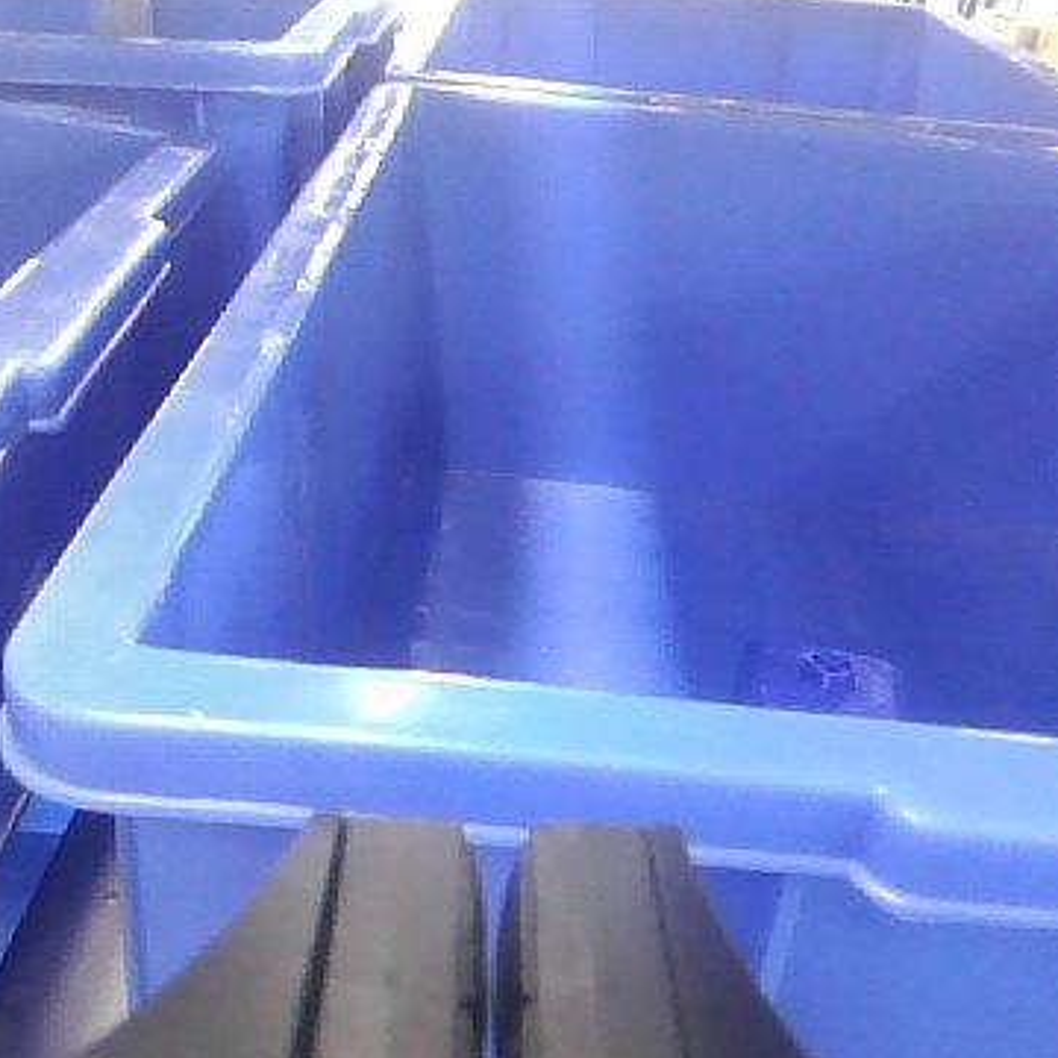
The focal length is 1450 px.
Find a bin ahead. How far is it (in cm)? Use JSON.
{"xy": [512, 27], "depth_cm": 102.4}
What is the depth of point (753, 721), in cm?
20.0
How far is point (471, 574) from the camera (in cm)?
58.0
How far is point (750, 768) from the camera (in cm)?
19.2
